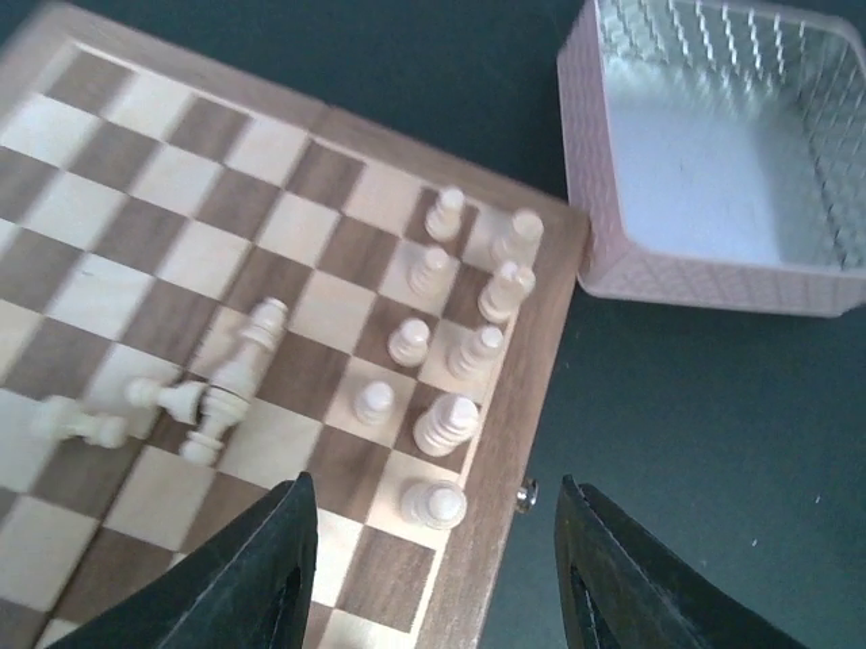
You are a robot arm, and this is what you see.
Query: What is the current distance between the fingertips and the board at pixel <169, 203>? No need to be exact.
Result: 200 millimeters
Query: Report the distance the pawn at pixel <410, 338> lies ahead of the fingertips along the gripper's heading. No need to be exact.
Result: 110 millimeters
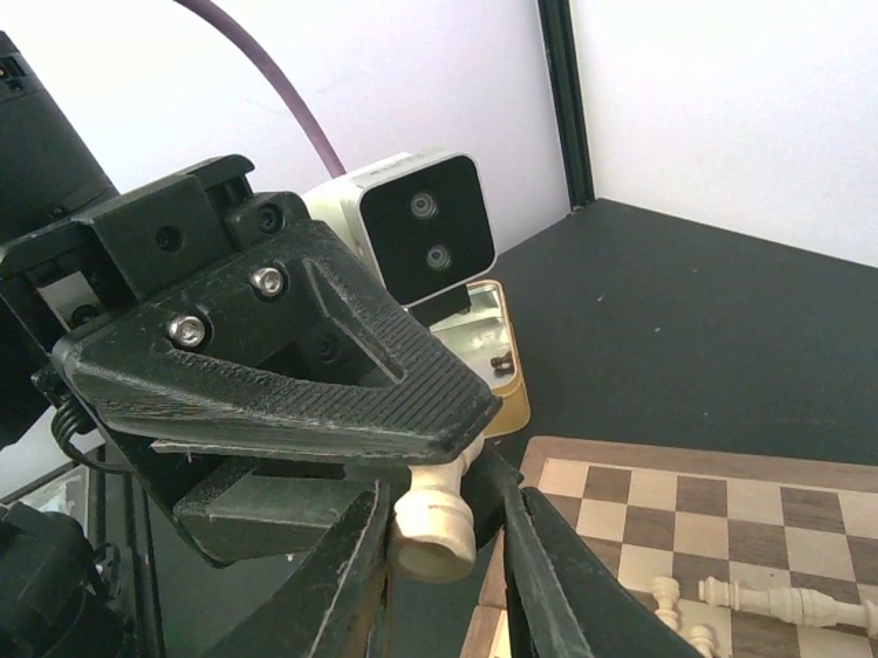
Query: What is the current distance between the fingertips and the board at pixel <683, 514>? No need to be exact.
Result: 314 millimeters
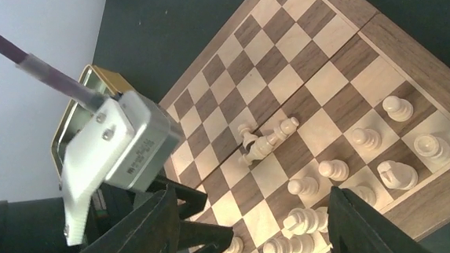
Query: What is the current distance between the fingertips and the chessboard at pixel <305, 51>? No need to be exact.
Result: 211 millimeters
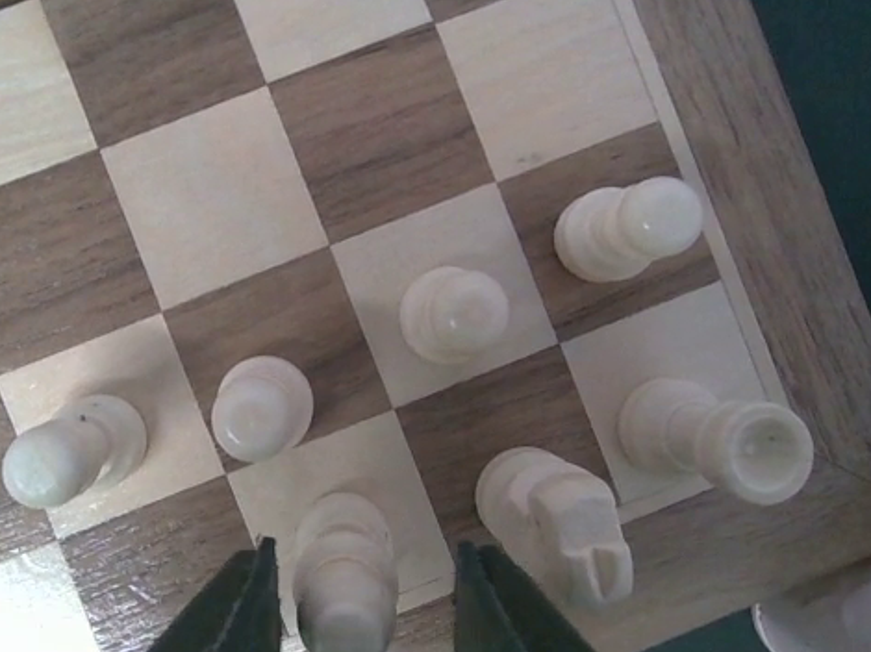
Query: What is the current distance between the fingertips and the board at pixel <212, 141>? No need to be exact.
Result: 76 millimeters
